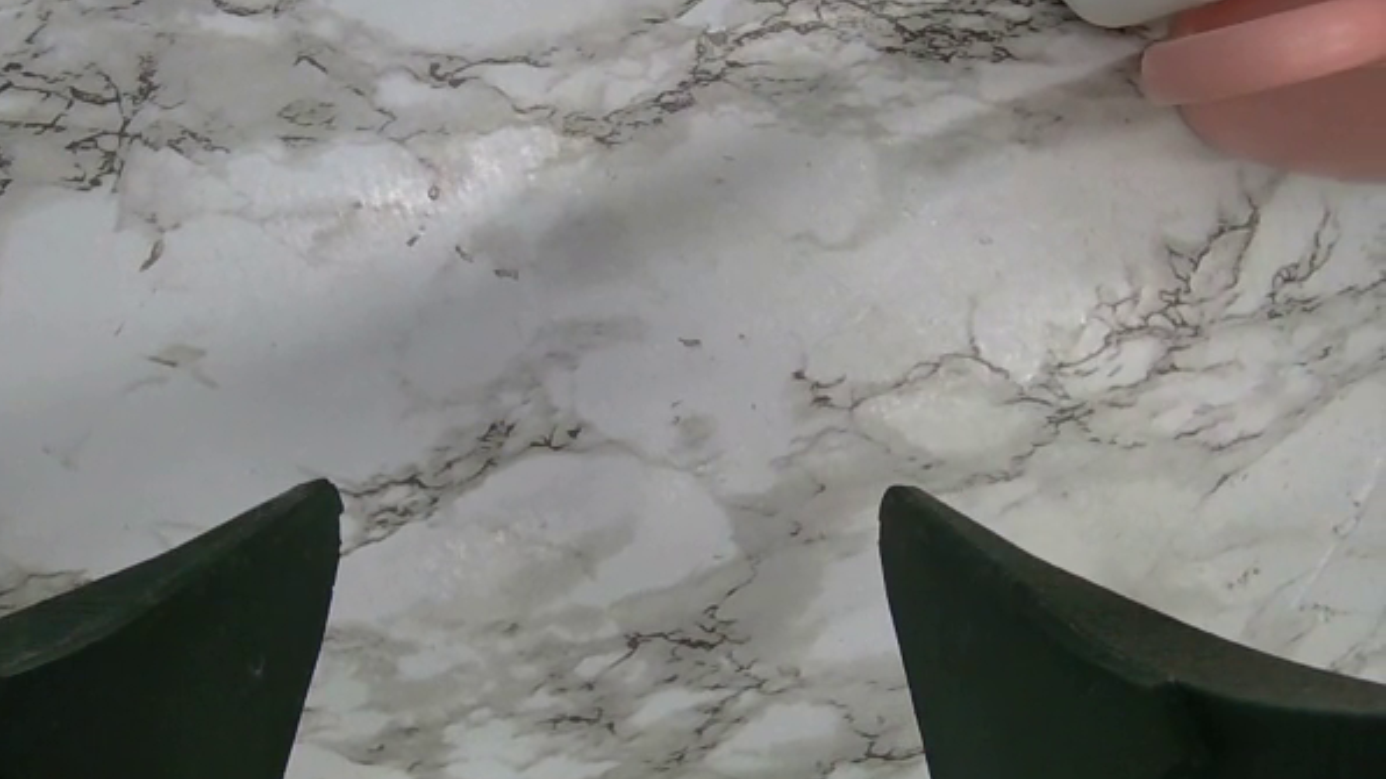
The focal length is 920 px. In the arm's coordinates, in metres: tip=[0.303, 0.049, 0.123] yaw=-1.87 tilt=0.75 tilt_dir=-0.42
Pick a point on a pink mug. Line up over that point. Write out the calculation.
Pink mug: pixel (1275, 68)
Spot straight below the gripper: (583, 410)
Error right in the image ≈ 0.129 m
Error up in the image ≈ 0.076 m
Image right, in the arm's axes = (cos(yaw), sin(yaw)) = (cos(-1.87), sin(-1.87)) = (-0.295, -0.956)
Image up, in the arm's axes = (-sin(yaw), cos(yaw)) = (0.956, -0.295)
Move = error right × image right + error up × image up = 0.129 × (-0.295, -0.956) + 0.076 × (0.956, -0.295) = (0.035, -0.146) m
Goal = tip + move = (0.303, 0.049) + (0.035, -0.146) = (0.338, -0.097) m
Distance to move = √(0.035² + (-0.146)²) = 0.150 m
Lined up before the move (within 0.02 m)? 0.150 ≥ 0.02, so no
